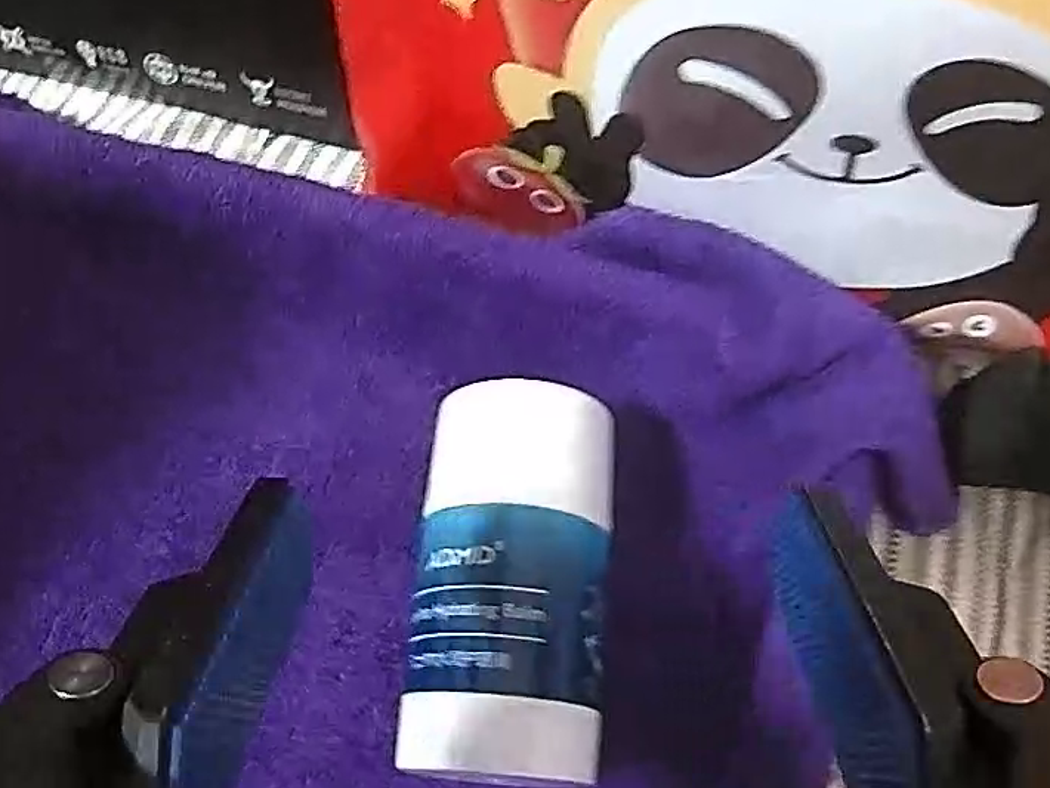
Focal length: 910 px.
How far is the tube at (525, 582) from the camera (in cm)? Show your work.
True size ~ 3.4 cm
Opposite edges: (416, 573), (605, 589)
Size in pixels = sqrt((605 - 416)**2 + (589 - 573)**2) = 190 px
Depth = focal length * true size / size in pixels = 910 * 3.4 / 190 = 16.3 cm
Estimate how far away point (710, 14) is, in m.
0.158
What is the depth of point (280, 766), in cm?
15.5
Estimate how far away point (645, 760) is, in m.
0.160
